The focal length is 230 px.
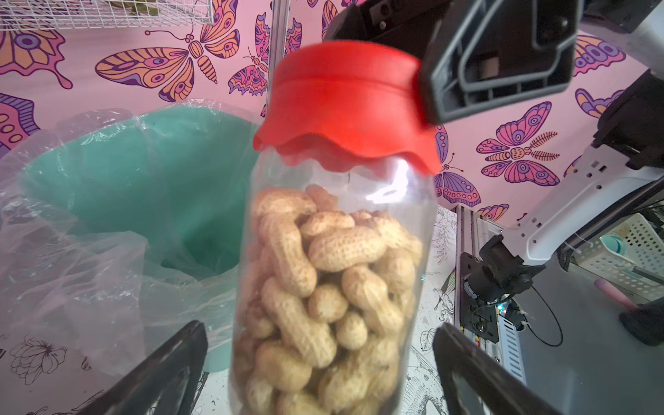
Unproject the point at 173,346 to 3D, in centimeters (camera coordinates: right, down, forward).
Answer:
(-4.8, 4.4, 7.6)

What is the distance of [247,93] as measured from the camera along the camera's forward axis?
29.00 inches

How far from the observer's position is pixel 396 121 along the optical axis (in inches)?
2.57

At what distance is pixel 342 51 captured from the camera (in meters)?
0.065

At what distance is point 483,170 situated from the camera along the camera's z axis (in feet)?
2.187

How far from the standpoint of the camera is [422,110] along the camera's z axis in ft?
0.220

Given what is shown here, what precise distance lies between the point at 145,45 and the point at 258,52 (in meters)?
0.328

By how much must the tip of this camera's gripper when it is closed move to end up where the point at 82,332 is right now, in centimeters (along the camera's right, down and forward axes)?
(-12.1, 1.1, 2.3)

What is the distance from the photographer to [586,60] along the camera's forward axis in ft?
1.587

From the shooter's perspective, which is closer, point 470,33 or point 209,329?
point 470,33

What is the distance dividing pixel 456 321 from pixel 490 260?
0.132 m

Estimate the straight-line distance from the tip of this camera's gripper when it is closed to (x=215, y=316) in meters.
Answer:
0.094

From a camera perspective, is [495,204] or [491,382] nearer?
[491,382]

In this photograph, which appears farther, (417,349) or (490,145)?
(490,145)

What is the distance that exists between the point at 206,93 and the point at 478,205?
0.846 metres

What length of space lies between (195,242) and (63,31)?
0.352 m

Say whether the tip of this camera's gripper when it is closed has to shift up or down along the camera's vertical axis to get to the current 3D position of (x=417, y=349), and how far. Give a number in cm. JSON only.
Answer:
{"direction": "down", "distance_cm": 19.3}

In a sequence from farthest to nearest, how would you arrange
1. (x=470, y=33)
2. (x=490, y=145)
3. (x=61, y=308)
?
(x=490, y=145) → (x=61, y=308) → (x=470, y=33)

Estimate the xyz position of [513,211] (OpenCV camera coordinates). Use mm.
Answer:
(577, 22, 698)

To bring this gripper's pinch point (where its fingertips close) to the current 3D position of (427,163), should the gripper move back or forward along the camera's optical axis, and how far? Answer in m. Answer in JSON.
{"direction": "back", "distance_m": 0.023}

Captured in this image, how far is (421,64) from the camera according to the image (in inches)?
2.49

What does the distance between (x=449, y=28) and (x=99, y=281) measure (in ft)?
0.623

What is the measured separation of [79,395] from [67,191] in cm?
25.4

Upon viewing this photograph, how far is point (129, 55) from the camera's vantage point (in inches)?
16.88

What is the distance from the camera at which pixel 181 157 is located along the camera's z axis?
0.317m

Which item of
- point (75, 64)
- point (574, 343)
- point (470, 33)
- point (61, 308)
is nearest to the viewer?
point (470, 33)

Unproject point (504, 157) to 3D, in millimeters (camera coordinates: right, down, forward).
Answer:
(497, -117, 630)
